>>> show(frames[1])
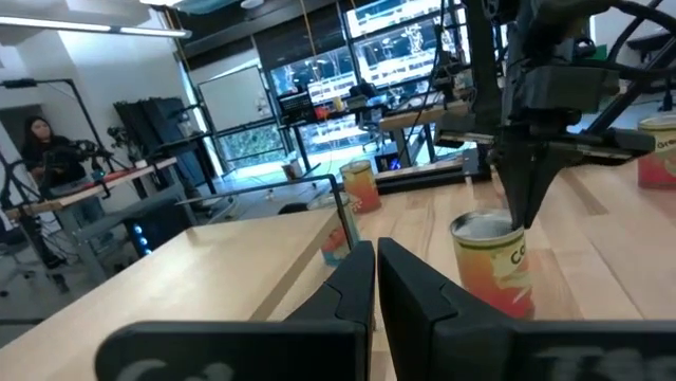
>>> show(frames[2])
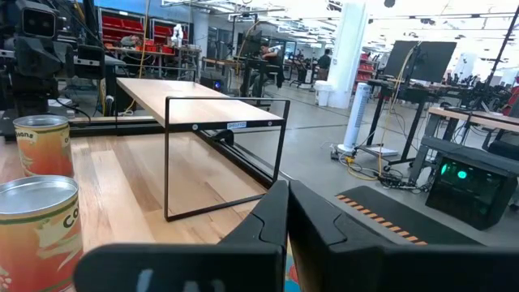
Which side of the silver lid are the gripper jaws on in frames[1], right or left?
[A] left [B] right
A
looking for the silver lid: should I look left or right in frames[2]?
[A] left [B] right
A
